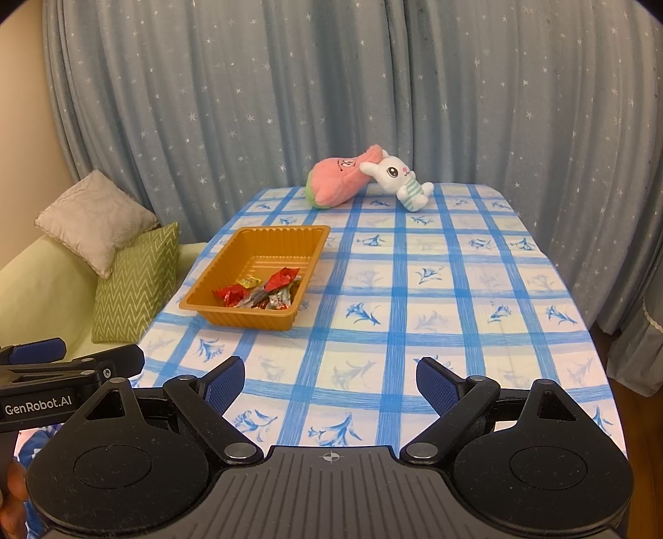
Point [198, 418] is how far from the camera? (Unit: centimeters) around 6.7 cm
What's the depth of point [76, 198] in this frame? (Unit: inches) around 36.2 in
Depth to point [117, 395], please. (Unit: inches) around 2.9 in
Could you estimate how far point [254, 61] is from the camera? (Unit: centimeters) around 78.9 cm
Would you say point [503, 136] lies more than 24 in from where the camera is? yes
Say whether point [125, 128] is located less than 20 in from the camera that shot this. no
